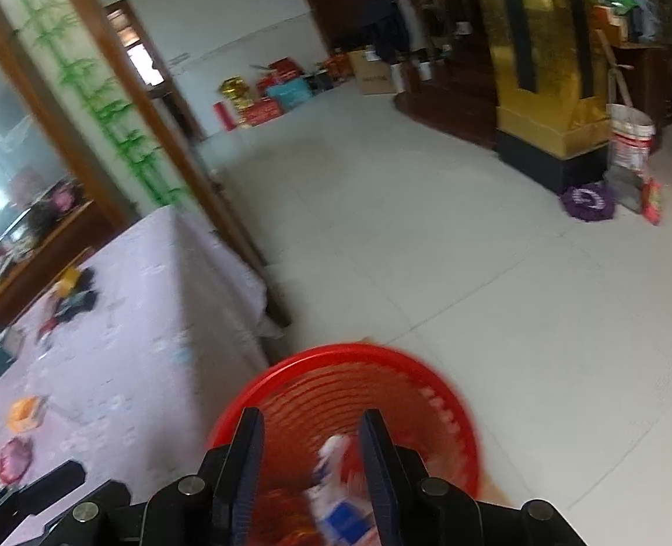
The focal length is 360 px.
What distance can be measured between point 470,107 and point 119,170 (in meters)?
2.133

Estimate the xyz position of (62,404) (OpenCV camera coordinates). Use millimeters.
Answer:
(-417, 186, 401)

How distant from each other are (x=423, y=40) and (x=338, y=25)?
1.894m

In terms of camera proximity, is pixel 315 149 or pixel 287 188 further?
pixel 315 149

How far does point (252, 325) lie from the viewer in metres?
0.822

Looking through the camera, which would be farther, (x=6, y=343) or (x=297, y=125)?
(x=297, y=125)

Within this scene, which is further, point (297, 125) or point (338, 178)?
point (297, 125)

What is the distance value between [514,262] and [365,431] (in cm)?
140.0

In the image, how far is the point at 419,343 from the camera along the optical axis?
119.4 centimetres

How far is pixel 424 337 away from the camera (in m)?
1.204

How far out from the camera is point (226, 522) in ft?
0.193

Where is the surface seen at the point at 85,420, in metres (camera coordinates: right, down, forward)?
(-0.335, 0.186, 0.362)

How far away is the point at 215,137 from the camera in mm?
4016

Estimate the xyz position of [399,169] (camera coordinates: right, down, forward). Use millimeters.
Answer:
(382, -621, 2055)

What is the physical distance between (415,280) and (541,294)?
0.502 m

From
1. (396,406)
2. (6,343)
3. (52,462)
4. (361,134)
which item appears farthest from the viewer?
(361,134)

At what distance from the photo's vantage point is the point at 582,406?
0.834 metres

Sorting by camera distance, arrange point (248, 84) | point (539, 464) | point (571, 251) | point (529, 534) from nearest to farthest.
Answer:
1. point (529, 534)
2. point (539, 464)
3. point (571, 251)
4. point (248, 84)

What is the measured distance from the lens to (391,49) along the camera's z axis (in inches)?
94.42

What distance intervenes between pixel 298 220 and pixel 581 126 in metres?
1.584

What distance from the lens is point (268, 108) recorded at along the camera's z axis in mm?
3690

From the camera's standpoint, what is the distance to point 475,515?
6.2cm

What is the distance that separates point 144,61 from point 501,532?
4.649m
